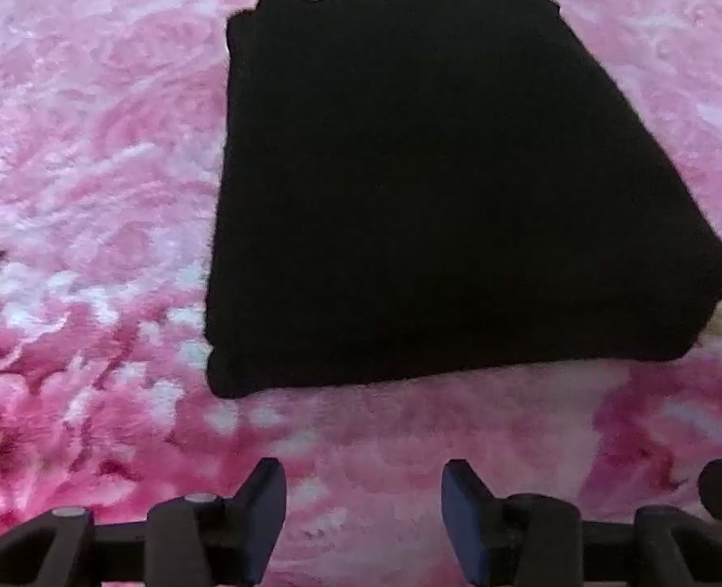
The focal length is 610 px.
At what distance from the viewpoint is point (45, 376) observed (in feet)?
0.76

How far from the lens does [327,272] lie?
0.666 feet

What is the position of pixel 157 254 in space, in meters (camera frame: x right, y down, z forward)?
(-0.096, -0.019, 0.275)

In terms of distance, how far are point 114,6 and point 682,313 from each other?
53.4 cm

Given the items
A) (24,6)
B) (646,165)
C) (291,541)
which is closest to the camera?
(291,541)

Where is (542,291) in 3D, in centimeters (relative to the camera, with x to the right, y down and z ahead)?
(6.3, -0.1, 20.6)

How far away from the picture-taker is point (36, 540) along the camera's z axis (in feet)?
0.27

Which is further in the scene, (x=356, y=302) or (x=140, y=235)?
(x=140, y=235)

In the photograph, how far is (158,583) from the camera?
7.1 centimetres

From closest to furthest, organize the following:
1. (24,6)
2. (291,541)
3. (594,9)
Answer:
(291,541)
(594,9)
(24,6)

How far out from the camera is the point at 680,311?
0.21m

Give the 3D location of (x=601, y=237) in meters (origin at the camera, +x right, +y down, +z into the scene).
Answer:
(0.090, -0.021, 0.213)

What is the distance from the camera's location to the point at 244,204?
0.22 meters

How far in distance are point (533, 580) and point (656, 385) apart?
0.601 feet

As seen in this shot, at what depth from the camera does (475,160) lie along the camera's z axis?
0.768 ft

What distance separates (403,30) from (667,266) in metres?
0.18

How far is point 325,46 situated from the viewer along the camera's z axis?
286mm

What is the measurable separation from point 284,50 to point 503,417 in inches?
7.91

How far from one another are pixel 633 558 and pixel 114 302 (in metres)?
0.23

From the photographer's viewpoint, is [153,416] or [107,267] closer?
[153,416]

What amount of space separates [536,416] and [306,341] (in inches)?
3.65

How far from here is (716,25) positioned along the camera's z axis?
44.7 centimetres

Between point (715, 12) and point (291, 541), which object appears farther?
point (715, 12)
